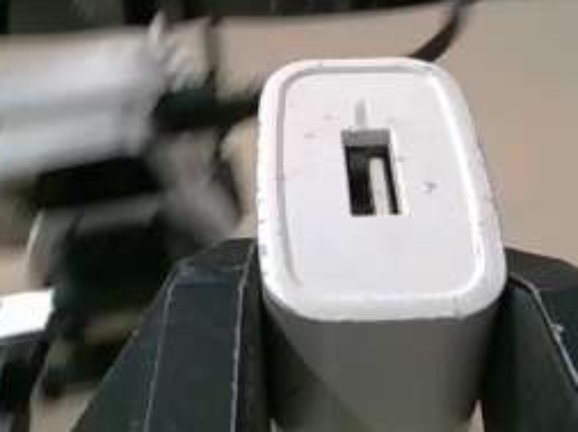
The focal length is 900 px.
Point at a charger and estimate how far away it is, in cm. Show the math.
Position in the image: (382, 261)
Edges: (268, 310), (496, 300)
Size in the image = sqrt((496 - 268)^2 + (310 - 300)^2) = 228 px
Actual size: about 2.1 cm
Distance = focal length * actual size / size in the image = 900 * 2.1 / 228 = 8.3 cm
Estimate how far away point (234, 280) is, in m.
0.08
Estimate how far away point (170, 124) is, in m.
0.24
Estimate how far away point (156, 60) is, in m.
0.23
